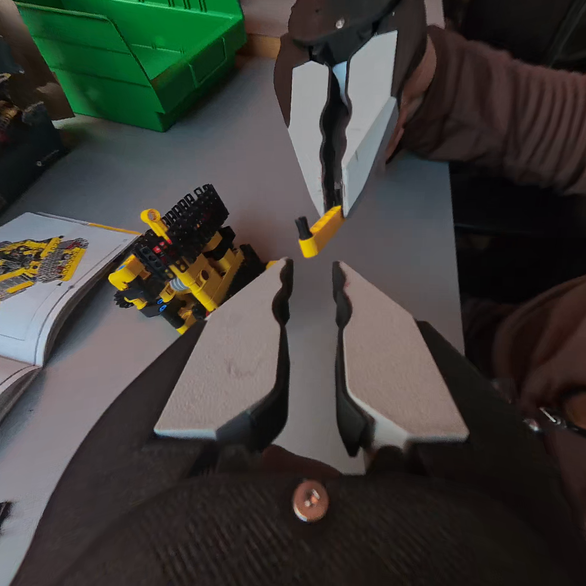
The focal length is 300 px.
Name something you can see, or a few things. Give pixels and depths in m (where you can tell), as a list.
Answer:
- green bin (130,29)
- open instruction booklet (25,281): 0.220 m
- beam (322,231): 0.140 m

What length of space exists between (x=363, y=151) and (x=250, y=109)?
0.905ft

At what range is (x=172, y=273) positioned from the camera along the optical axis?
0.528 ft

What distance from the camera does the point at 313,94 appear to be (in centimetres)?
17.4

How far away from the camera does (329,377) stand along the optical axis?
0.194 m

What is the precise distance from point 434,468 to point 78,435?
200 millimetres

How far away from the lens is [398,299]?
0.223 meters

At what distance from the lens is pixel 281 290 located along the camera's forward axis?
0.110 m

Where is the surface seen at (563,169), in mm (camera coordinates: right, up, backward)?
(279, 128, -289)

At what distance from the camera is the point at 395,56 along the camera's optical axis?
0.502 ft

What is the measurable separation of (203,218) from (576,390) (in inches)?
10.71

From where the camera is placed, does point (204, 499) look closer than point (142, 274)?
Yes

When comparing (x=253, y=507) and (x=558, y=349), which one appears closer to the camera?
(x=253, y=507)

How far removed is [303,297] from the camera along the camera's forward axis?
8.90 inches

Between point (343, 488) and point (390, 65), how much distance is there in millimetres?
188

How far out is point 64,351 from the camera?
0.210 meters

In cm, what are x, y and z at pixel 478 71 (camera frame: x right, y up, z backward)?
(16.3, 19.4, -24.9)
